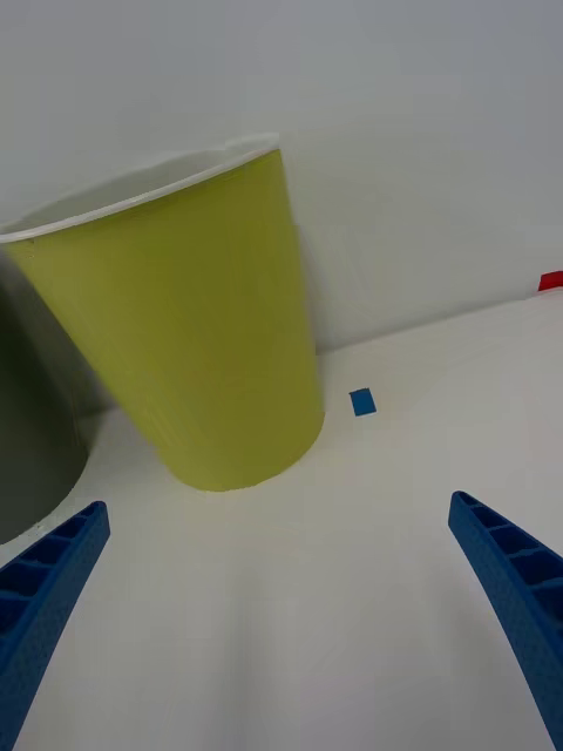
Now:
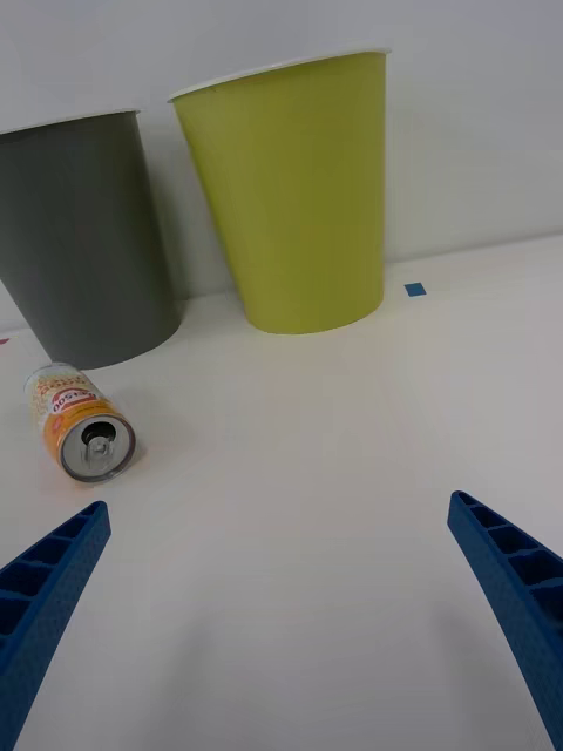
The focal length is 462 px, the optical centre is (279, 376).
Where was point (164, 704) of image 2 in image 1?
out of view
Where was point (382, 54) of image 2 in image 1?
[274, 151]
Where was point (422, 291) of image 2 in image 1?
[371, 405]
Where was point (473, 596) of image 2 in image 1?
out of view
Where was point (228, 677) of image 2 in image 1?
out of view
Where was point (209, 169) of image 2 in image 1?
[63, 321]
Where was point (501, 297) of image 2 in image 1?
[466, 421]
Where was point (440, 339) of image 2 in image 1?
[392, 510]
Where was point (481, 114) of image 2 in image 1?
[421, 175]
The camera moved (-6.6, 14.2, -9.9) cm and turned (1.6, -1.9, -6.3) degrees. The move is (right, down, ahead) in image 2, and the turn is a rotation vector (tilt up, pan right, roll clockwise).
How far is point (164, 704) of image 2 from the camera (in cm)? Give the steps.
Same point in image 1: out of view, so can't triangulate
Depth by eye ~ 18.7 cm
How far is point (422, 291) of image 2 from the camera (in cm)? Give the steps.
Same point in image 1: (371, 405)
Lens distortion: small
Corrected for the turn = (371, 405) rotated by (-1.6, 1.9, 6.3) degrees = (383, 429)
Shift in y = 429 - 291 = 138 px
Pixels from centre = 429 - 376 = 53 px
Depth = (focal length * move down - pixels from centre * move ahead) / shift = (462 * 14.2 - 53 * (-9.9)) / 138 = (6560.4 - (-524.7)) / 138 = 7085.1 / 138 = 51.3 cm
